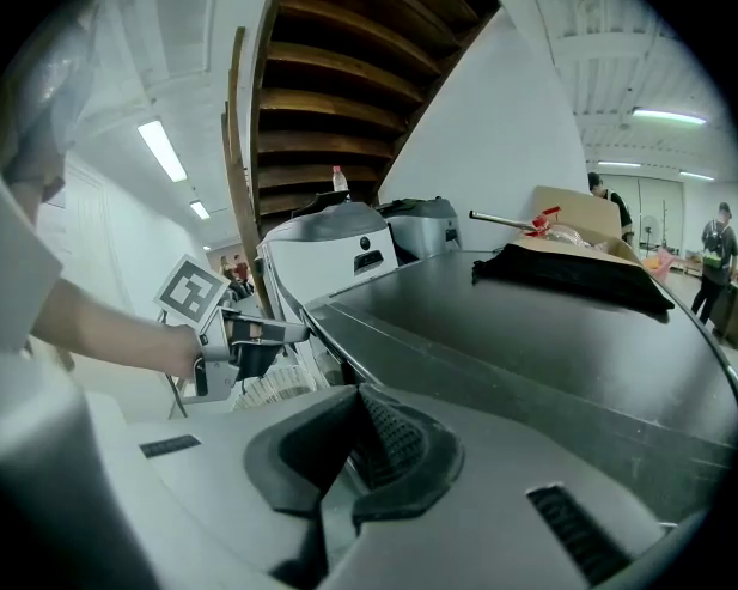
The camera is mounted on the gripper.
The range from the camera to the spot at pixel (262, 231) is 144 centimeters.
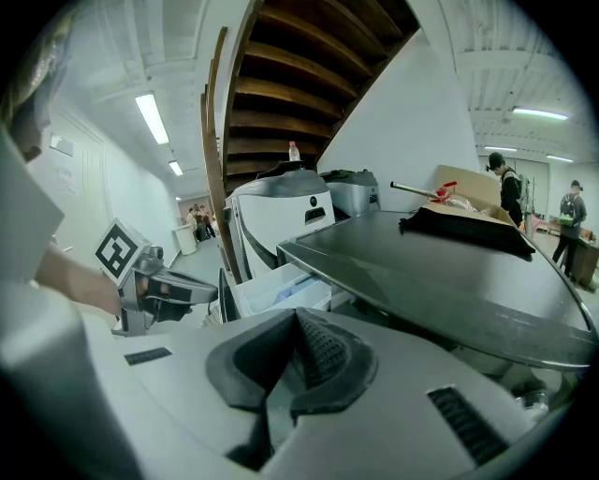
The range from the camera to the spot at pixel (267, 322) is 8 centimeters.
